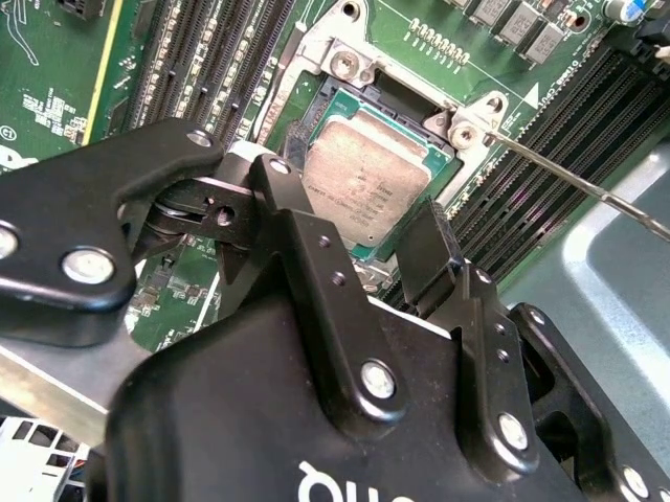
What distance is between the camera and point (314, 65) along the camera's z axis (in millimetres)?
129

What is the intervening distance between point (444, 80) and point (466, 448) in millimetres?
110

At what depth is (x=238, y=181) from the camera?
11.4 cm

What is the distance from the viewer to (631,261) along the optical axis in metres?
0.149

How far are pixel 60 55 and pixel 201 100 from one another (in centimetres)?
4.4

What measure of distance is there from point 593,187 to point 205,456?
10.4 cm

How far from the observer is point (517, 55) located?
0.429ft

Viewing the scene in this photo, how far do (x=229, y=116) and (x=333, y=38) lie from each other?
0.137ft

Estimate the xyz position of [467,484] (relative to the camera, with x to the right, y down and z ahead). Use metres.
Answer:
(0.022, 0.039, 0.067)

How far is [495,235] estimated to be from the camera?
0.558 ft

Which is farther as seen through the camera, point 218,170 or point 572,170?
point 572,170

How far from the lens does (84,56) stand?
0.127 meters

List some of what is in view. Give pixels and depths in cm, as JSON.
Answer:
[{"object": "cpu", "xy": [361, 172], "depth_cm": 14.4}]

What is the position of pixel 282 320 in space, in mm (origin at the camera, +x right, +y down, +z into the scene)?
(-9, 13, 75)

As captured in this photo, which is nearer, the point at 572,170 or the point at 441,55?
the point at 441,55

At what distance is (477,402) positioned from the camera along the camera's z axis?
0.251ft

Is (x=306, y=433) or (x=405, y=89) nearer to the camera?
(x=306, y=433)

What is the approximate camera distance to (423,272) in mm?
137
